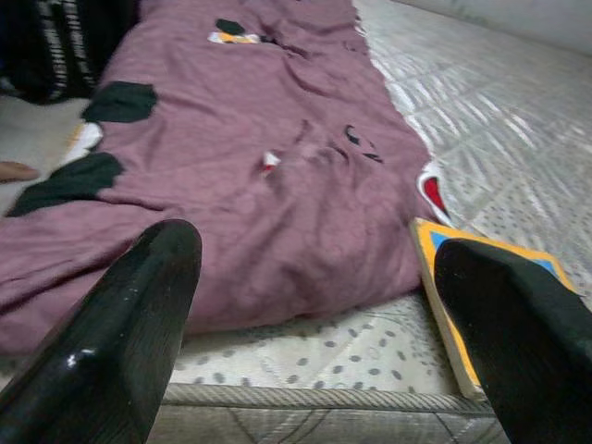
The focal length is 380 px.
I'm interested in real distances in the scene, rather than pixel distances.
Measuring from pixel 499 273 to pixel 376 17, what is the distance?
1173 millimetres

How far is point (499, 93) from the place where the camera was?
0.842m

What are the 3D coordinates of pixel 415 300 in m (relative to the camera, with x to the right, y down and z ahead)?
(0.102, 0.070, 0.335)

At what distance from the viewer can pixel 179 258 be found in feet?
0.273

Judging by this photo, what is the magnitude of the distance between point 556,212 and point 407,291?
328 millimetres

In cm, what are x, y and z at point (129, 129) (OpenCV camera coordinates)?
(-18.2, -9.6, 39.2)

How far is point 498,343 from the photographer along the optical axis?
73mm

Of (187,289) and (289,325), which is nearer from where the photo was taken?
(187,289)

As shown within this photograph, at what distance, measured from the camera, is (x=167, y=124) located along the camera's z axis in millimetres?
406

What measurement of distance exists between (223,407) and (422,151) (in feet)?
1.242

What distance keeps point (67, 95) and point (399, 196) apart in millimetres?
1094

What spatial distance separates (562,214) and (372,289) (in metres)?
0.389

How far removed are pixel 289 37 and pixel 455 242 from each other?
0.655 meters

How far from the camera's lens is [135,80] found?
462 millimetres

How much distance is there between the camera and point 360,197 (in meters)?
0.318

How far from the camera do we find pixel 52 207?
278 millimetres

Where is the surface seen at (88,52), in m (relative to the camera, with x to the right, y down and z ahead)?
(-0.579, -0.459, 1.006)

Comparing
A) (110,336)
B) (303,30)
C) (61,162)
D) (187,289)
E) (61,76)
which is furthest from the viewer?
(61,76)

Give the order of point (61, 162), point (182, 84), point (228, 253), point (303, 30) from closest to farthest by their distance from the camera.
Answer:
point (228, 253)
point (61, 162)
point (182, 84)
point (303, 30)

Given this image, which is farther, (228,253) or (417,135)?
(417,135)

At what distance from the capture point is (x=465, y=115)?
2.280 feet

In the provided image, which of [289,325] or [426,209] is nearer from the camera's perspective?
[289,325]

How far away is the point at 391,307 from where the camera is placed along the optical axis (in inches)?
12.51
